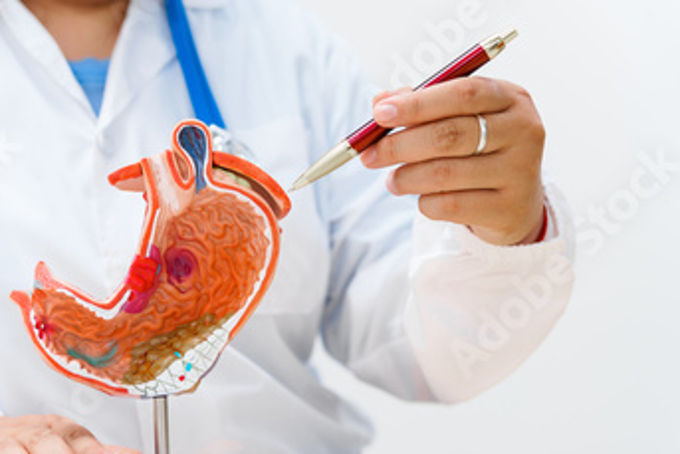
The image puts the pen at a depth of 73.4 cm.
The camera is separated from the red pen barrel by 74.5 cm.
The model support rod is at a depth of 73.9 cm.
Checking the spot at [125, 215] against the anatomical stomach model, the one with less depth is the anatomical stomach model.
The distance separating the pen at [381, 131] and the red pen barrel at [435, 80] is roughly 3.9 cm.
